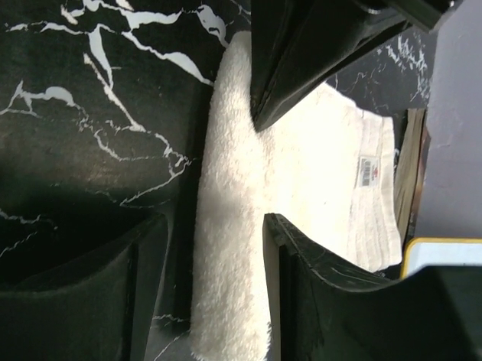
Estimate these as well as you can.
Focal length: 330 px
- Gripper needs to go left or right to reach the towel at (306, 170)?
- It's right for the towel at (306, 170).
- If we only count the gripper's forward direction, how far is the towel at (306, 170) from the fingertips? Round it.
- 0.06 m or so.
